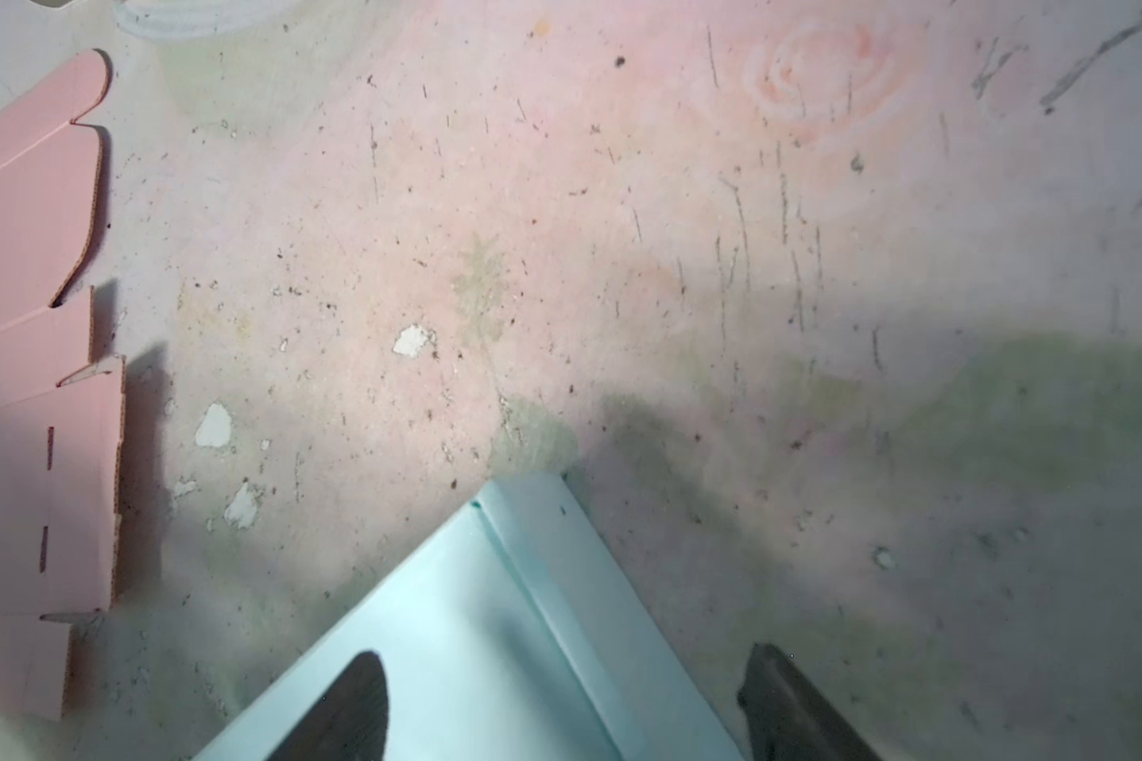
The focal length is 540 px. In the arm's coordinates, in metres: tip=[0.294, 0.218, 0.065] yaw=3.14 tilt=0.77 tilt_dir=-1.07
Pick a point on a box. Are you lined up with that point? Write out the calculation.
Box: at (492, 664)
Spot straight below the gripper: (635, 614)
Error right in the image ≈ -0.017 m
Error up in the image ≈ -0.002 m
Image right, in the arm's axes = (cos(yaw), sin(yaw)) = (cos(3.14), sin(3.14)) = (-1.000, 0.002)
Image up, in the arm's axes = (-sin(yaw), cos(yaw)) = (-0.002, -1.000)
Move = error right * image right + error up * image up = -0.017 * (-1.000, 0.002) + (-0.002) * (-0.002, -1.000) = (0.017, 0.002) m
New position = tip + move = (0.294, 0.218) + (0.017, 0.002) = (0.311, 0.220) m
Length of the move = sqrt(0.017^2 + 0.002^2) = 0.017 m
Lined up (within 0.02 m)? 0.017 < 0.02, so yes
